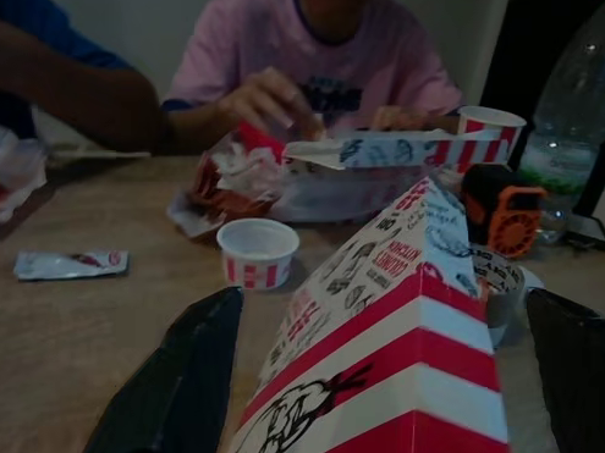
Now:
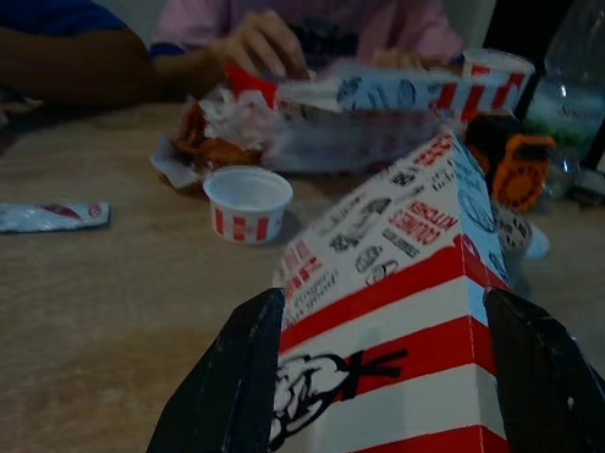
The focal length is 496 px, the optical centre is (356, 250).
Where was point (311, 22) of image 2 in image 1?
[316, 80]
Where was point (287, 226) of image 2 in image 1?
[295, 273]
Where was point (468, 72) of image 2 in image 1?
[463, 129]
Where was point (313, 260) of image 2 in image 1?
[313, 304]
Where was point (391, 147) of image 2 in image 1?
[392, 197]
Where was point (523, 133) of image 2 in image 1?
[516, 183]
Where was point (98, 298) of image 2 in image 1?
[118, 342]
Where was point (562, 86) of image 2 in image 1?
[552, 139]
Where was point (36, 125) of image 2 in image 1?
[60, 179]
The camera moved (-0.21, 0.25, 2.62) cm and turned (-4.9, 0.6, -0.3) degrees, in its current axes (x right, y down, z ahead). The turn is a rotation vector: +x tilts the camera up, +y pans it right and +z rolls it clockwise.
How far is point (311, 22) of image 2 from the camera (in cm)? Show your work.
Match in image 1: (316, 80)
Lens distortion: small
With the camera's turn undone = (316, 80) rotated by (4.9, -0.6, 0.3) degrees = (310, 31)
Parallax in y = 31 - 22 = 9 px, too small to triangulate
Depth ~ 80.7 cm
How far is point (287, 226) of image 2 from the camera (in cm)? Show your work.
Match in image 1: (295, 273)
Lens distortion: small
With the camera's turn undone = (295, 273) rotated by (4.9, -0.6, 0.3) degrees = (290, 230)
Parallax in y = 230 - 226 = 4 px, too small to triangulate
Depth ~ 43.7 cm
